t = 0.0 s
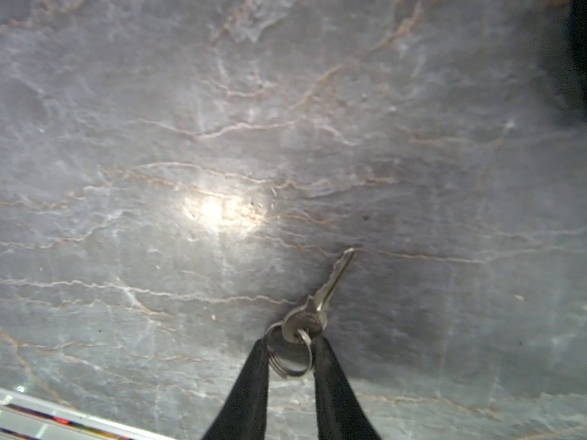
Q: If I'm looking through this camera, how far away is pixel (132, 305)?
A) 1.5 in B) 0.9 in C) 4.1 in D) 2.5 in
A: C
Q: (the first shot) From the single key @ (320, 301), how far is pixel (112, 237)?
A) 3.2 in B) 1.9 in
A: A
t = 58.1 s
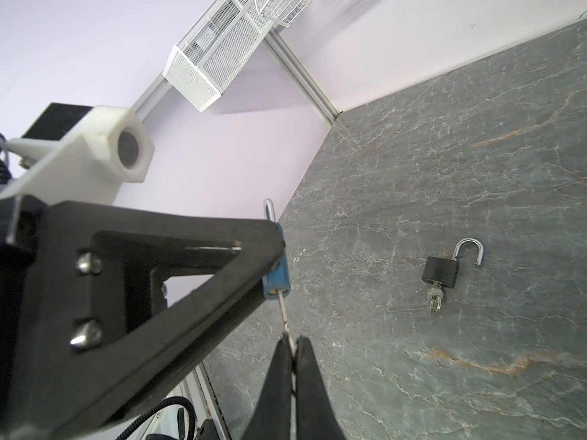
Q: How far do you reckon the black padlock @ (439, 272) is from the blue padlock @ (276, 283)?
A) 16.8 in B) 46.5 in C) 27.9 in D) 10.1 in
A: D
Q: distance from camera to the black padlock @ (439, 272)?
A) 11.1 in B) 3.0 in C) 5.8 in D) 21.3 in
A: A
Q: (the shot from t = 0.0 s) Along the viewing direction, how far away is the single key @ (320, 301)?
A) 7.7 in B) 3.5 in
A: B
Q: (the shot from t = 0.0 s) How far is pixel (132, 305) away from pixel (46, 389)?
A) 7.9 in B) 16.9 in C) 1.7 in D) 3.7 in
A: D
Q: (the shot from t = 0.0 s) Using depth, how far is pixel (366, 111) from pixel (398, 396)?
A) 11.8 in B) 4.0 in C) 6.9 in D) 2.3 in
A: B
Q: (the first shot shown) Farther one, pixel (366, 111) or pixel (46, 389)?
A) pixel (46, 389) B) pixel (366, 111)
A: A
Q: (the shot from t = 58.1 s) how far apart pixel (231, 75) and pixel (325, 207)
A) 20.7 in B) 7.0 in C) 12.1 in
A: C
